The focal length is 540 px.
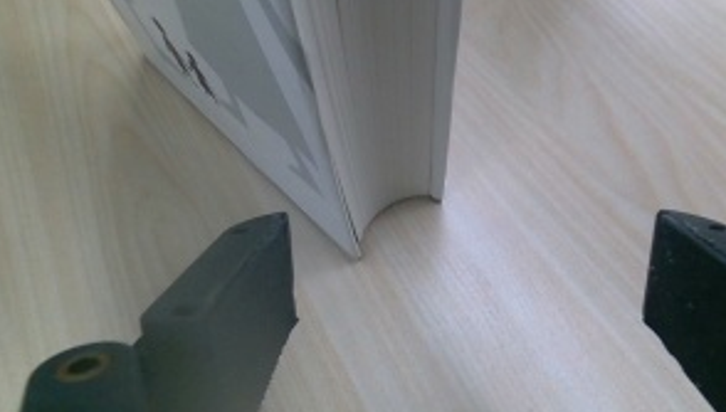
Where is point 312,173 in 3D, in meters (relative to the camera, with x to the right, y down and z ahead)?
(-0.015, -0.010, 0.170)

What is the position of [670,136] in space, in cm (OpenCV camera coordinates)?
(13.1, -3.0, 21.5)

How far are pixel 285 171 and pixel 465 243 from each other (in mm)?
71

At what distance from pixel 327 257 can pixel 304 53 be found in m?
0.097

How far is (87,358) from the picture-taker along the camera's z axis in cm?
6.6

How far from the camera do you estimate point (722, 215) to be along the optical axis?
19.6cm

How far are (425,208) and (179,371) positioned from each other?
148 millimetres

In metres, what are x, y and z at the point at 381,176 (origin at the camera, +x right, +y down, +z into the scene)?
(0.007, -0.010, 0.184)

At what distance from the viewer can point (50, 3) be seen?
0.901ft

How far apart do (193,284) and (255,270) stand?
0.40 inches

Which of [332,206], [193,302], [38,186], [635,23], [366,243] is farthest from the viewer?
[635,23]

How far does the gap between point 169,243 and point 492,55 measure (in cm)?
15.9

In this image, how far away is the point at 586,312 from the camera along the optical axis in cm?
18.2

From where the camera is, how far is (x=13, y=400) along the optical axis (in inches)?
7.24

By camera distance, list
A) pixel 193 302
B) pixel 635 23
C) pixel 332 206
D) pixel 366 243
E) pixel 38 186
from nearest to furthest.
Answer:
1. pixel 193 302
2. pixel 332 206
3. pixel 366 243
4. pixel 38 186
5. pixel 635 23

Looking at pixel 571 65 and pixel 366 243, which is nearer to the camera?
pixel 366 243

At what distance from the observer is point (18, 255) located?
8.24 inches

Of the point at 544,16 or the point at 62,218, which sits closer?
the point at 62,218

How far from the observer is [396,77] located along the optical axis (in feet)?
0.486

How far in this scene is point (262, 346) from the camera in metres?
0.087

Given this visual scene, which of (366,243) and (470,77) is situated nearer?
(366,243)

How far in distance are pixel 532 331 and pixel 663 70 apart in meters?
0.142

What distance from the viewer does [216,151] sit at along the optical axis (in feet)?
0.744
